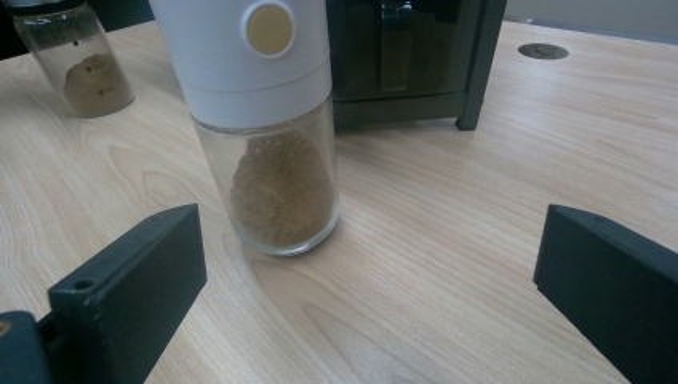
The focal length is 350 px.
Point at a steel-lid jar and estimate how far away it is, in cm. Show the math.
Position in the image: (74, 61)
Opposite edges: (40, 67), (104, 35)
Size in the image = √((104 − 40)² + (67 − 35)²) = 72 px
Real size ≈ 6.1 cm
Distance from the camera = focal length × real size / size in the image = 350 × 6.1 / 72 = 29.7 cm
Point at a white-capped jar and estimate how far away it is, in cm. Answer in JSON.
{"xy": [267, 120], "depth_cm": 13.4}
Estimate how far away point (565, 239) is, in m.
0.084
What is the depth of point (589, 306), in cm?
7.8
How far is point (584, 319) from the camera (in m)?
0.080
